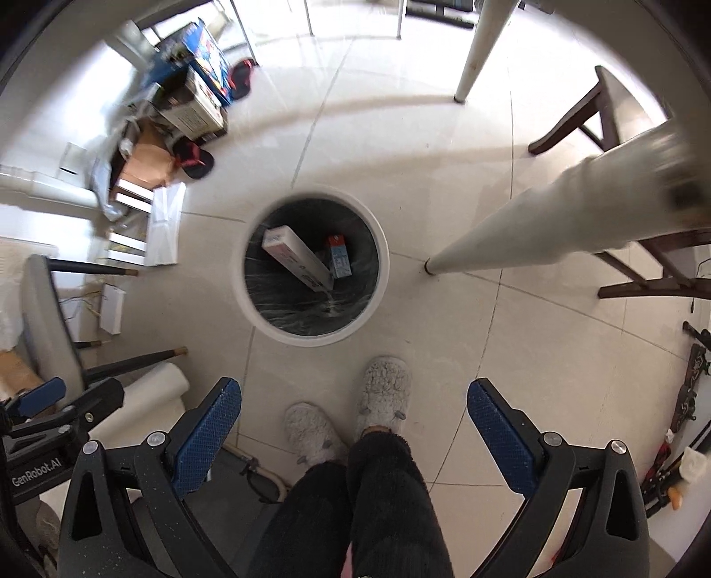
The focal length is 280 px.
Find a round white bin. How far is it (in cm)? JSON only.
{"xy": [382, 285], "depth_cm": 39.0}
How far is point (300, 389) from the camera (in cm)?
65.0
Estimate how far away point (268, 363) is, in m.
0.656
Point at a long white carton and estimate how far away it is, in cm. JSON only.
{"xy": [298, 258], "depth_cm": 47.0}
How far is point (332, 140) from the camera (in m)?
0.657
